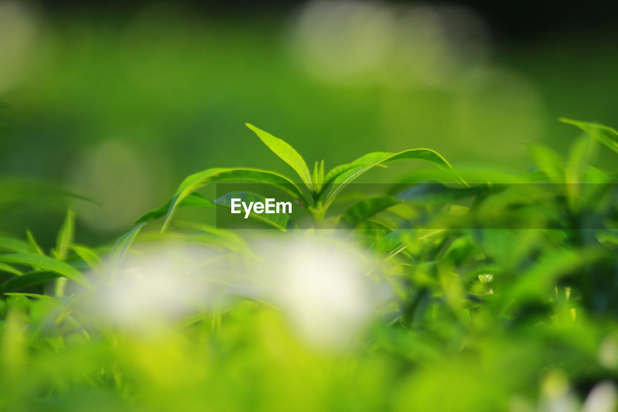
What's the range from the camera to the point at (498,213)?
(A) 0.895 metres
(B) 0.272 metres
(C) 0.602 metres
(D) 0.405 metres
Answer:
(D) 0.405 metres
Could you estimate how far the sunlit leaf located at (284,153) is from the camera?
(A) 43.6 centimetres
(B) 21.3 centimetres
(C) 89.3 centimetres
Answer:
(A) 43.6 centimetres
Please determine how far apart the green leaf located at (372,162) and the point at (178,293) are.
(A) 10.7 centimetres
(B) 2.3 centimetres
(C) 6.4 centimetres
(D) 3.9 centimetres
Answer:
(A) 10.7 centimetres
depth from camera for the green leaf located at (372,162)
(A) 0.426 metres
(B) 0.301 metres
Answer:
(A) 0.426 metres
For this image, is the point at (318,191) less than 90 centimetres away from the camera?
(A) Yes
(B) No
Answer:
(A) Yes
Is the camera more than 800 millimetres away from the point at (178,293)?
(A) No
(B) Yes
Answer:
(A) No
